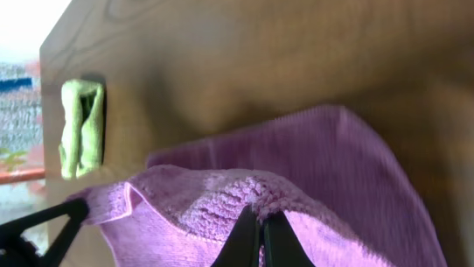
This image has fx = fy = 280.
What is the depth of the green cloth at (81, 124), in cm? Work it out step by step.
Physical span ≈ 15.6 cm
Endpoints: (79, 176), (83, 80)
Span in pixels = √((83 − 79)² + (176 − 80)²) = 96 px
Distance from the camera = focal length × physical span ÷ span in pixels = 280 × 15.6 ÷ 96 = 45.5 cm
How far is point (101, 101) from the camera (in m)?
0.432
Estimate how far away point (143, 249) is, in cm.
25.9
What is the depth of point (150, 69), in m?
0.335
